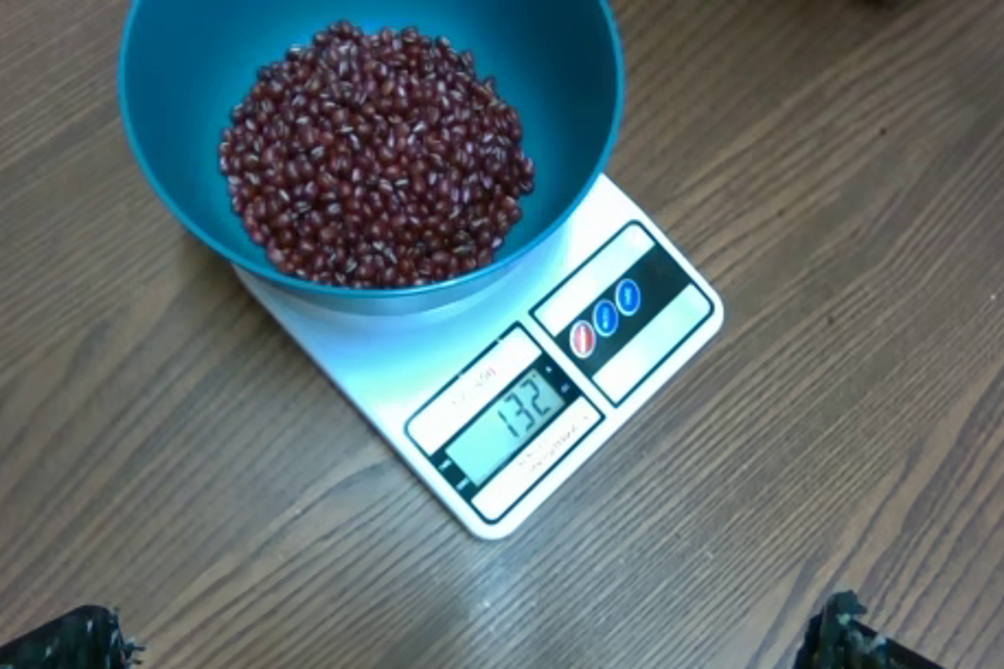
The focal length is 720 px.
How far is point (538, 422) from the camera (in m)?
0.297
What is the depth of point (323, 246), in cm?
27.3
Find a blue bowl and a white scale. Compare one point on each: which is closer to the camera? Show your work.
Blue bowl: pixel (200, 42), depth ≈ 26.5 cm
White scale: pixel (498, 382), depth ≈ 29.7 cm
Compare the depths: 26.5 < 29.7
Answer: blue bowl
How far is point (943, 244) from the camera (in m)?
0.350
